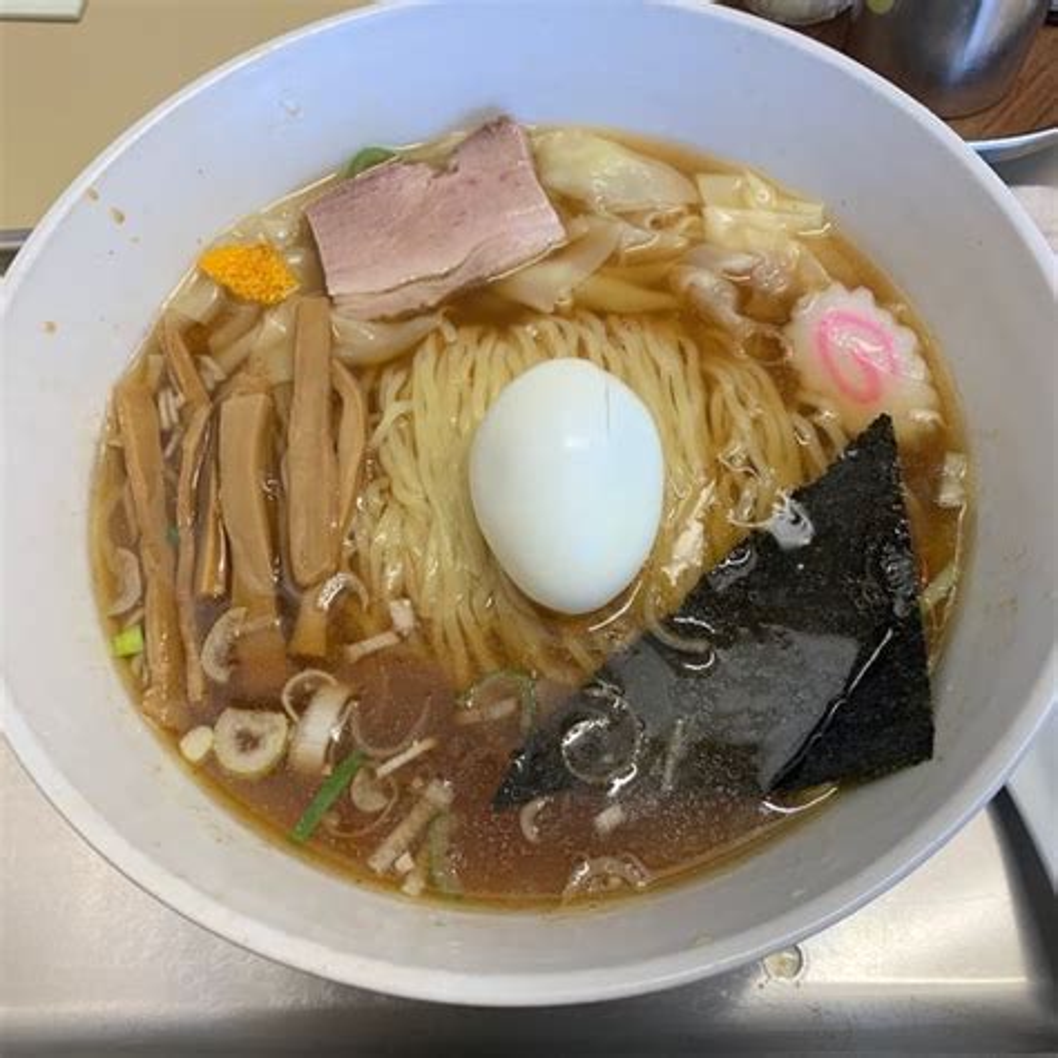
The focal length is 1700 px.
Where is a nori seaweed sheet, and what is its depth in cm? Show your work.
Pixel: (780, 648)
Edge pixels: (498, 804), (914, 554)
Apparent size = √((914 - 498)² + (804 - 554)²) = 485 px
Real size ≈ 10.2 cm
Distance = focal length · real size / apparent size = 1700 · 10.2 / 485 = 35.8 cm
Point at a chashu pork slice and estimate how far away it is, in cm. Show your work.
Pixel: (434, 226)
Edge pixels: (324, 268), (539, 184)
Apparent size = √((539 - 324)² + (268 - 184)²) = 231 px
Real size ≈ 5.5 cm
Distance = focal length · real size / apparent size = 1700 · 5.5 / 231 = 40.5 cm
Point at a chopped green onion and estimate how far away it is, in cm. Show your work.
Pixel: (326, 795)
Edge pixels: (293, 840), (360, 751)
Apparent size = √((360 - 293)² + (840 - 751)²) = 111 px
Real size ≈ 2.3 cm
Distance = focal length · real size / apparent size = 1700 · 2.3 / 111 = 35.2 cm
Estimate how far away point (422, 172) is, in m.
0.408
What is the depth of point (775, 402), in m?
0.392
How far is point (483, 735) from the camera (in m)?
0.356
